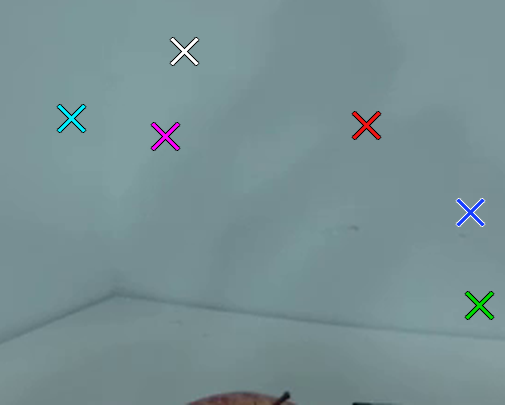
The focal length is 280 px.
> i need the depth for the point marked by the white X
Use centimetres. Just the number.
48.9
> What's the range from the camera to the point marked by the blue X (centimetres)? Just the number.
38.7
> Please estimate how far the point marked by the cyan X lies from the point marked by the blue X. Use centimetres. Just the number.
63.8
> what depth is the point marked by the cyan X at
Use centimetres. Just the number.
40.3
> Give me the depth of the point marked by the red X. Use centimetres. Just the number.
42.8
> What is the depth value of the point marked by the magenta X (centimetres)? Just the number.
48.2
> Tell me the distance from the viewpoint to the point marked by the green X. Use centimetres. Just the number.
36.9
